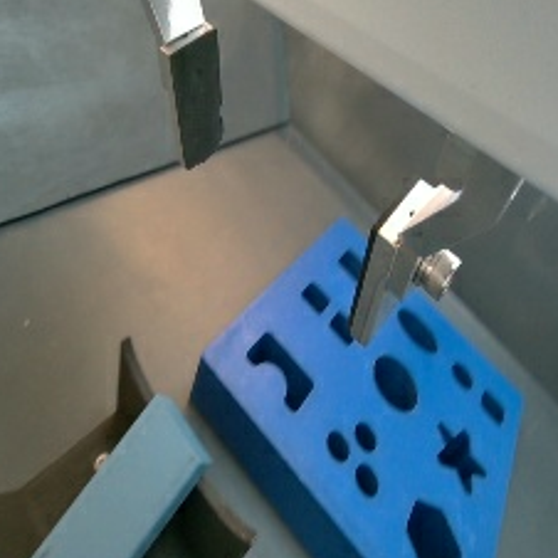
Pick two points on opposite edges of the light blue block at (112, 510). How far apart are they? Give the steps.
True span ≈ 4.3 cm
Opposite edges: (85, 490), (152, 540)
Apparent span = √((152 - 85)² + (540 - 490)²) = 84 px
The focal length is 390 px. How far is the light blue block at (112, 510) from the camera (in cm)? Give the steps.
Depth = focal length · true span / apparent span = 390 · 4.3 / 84 = 20.0 cm
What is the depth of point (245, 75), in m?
0.540
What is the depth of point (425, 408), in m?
0.328
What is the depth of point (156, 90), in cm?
44.5
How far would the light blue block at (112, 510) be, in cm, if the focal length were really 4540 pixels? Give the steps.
Depth = focal length · true span / apparent span = 4540 · 4.3 / 84 = 232.4 cm
